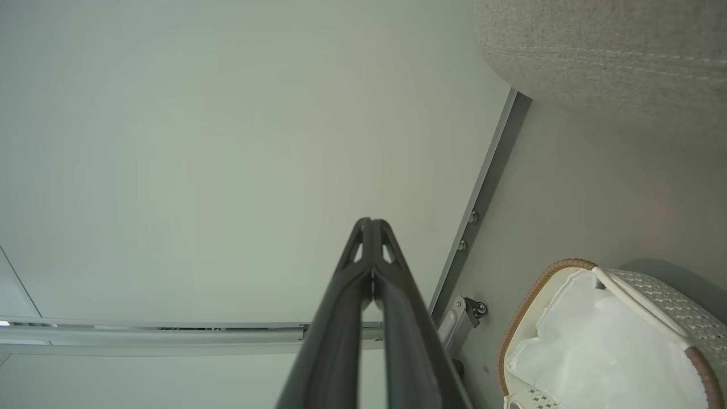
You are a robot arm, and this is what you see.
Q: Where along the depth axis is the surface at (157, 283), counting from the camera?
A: about 0.718 meters
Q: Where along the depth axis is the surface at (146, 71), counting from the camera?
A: about 0.493 meters
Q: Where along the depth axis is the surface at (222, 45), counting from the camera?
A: about 0.500 meters
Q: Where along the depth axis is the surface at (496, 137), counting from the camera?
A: about 0.657 meters
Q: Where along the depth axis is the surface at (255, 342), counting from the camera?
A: about 0.771 meters
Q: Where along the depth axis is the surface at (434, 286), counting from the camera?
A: about 0.881 meters
